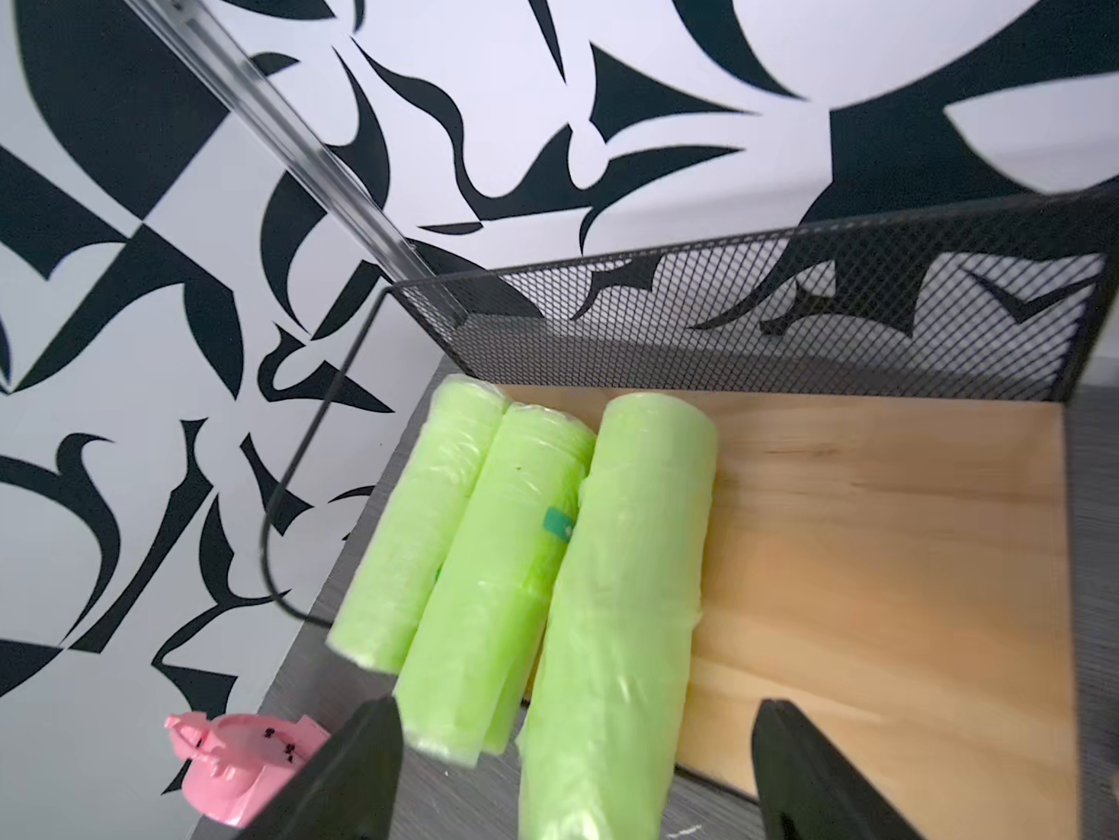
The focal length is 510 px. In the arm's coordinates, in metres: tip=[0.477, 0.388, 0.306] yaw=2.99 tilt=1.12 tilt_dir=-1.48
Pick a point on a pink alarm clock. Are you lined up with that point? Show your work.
Pink alarm clock: at (237, 762)
Where the gripper would land if lowered straight down: (735, 765)
Offset right in the picture ~ -0.365 m
Offset up in the picture ~ 0.011 m
Picture right, in the arm's axes = (cos(yaw), sin(yaw)) = (cos(2.99), sin(2.99)) = (-0.989, 0.151)
Picture up, in the arm's axes = (-sin(yaw), cos(yaw)) = (-0.151, -0.989)
Move = offset right * picture right + offset up * picture up = -0.365 * (-0.989, 0.151) + 0.011 * (-0.151, -0.989) = (0.359, -0.066) m
Goal = tip + move = (0.477, 0.388) + (0.359, -0.066) = (0.836, 0.322) m
Length of the move = sqrt(0.359**2 + (-0.066)**2) = 0.365 m
Lined up (within 0.02 m)? 0.365 >= 0.02, so no
